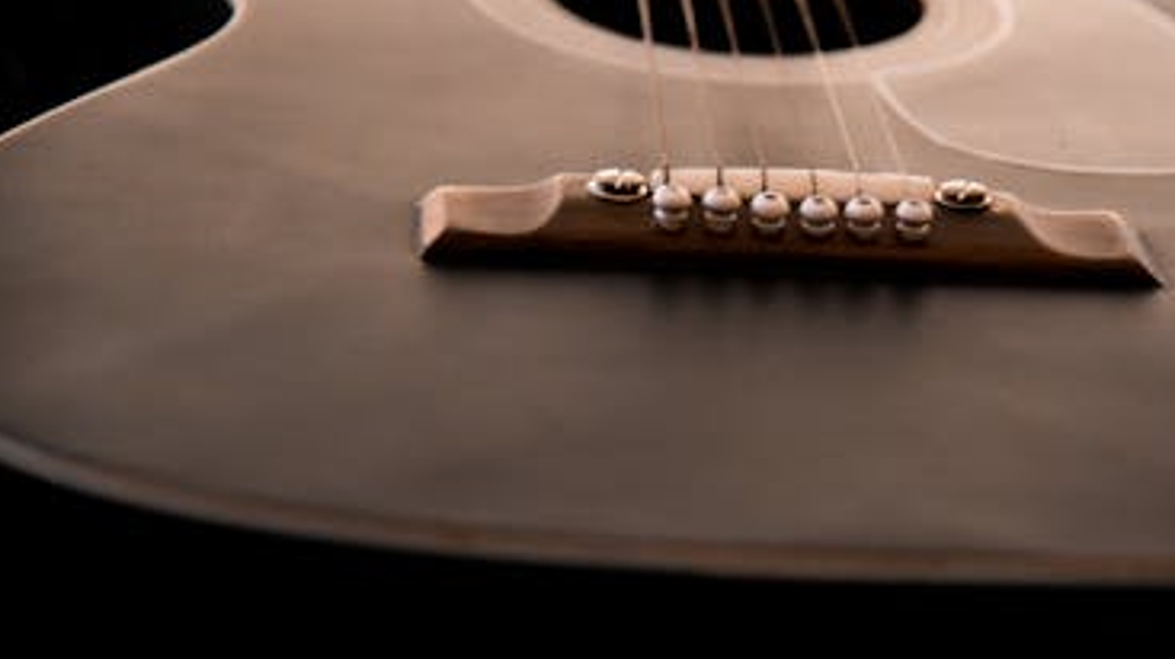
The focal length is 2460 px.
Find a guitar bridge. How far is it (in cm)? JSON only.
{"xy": [776, 228], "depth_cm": 55.7}
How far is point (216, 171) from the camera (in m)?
0.57
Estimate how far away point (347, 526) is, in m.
0.48
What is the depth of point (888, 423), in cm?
51.1
